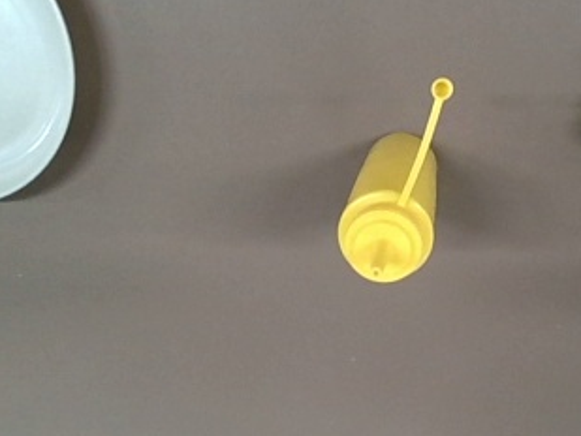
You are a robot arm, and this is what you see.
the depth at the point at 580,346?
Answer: 50.2 centimeters
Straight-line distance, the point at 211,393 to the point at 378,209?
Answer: 28.9 centimeters
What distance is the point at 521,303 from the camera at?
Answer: 50.0 centimeters
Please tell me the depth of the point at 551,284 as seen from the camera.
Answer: 49.2 centimeters
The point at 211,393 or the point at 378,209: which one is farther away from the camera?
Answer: the point at 211,393
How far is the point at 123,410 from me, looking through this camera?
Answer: 59.4 centimeters
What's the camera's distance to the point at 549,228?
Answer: 47.9 centimeters
